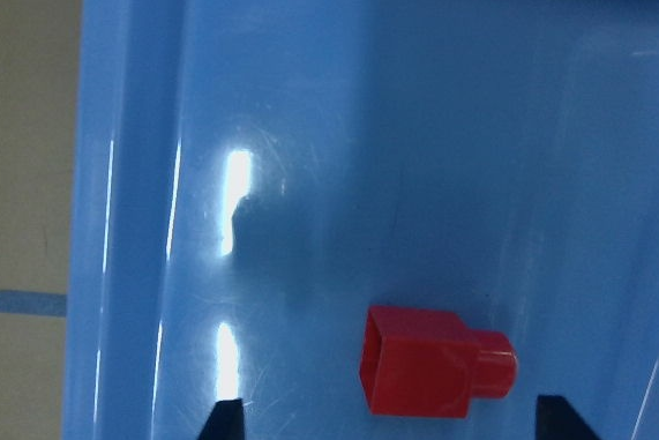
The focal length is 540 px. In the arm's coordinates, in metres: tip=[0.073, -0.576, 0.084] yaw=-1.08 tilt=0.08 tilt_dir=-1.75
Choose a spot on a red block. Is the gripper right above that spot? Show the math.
Red block: at (426, 364)
Spot straight below the gripper: (367, 339)
Error right in the image: about 0.022 m
Error up in the image: about -0.006 m
Image right, in the arm's axes = (cos(yaw), sin(yaw)) = (cos(-1.08), sin(-1.08)) = (0.471, -0.882)
Image up, in the arm's axes = (-sin(yaw), cos(yaw)) = (0.882, 0.471)
Move = error right * image right + error up * image up = 0.022 * (0.471, -0.882) + (-0.006) * (0.882, 0.471) = (0.005, -0.022) m
Goal = tip + move = (0.073, -0.576) + (0.005, -0.022) = (0.078, -0.598) m
Length of the move = sqrt(0.005^2 + (-0.022)^2) = 0.023 m
Lined up (within 0.02 m)? 0.023 >= 0.02, so no
